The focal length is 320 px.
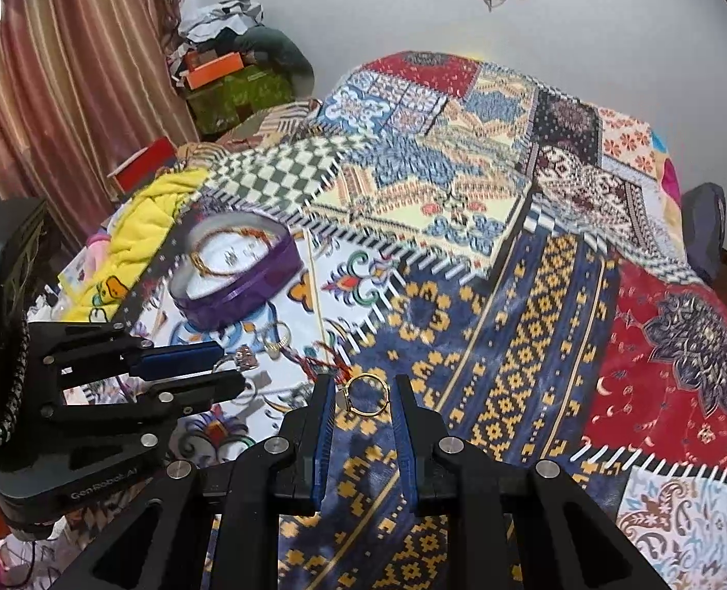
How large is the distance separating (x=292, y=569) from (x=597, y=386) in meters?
0.20

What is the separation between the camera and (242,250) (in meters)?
0.24

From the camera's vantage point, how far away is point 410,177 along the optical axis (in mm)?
262

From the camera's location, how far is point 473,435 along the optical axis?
0.16 metres

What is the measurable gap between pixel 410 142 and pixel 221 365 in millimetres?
298

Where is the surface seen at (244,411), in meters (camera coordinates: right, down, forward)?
(-0.072, 0.071, 0.175)

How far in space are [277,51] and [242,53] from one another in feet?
0.60

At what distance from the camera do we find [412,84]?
0.55 metres

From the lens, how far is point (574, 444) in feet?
0.42

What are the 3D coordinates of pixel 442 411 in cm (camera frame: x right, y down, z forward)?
(4.4, 6.4, 16.5)

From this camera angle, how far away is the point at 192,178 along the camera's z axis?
0.50m

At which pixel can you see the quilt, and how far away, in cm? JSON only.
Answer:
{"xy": [522, 296], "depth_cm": 19.1}

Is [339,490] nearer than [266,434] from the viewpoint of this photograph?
Yes

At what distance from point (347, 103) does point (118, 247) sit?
0.49 m

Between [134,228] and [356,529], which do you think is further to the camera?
[134,228]

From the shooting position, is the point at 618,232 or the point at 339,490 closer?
the point at 339,490

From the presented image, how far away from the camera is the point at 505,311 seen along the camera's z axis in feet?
0.63

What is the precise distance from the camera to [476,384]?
6.95 inches

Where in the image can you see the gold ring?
[365, 394]
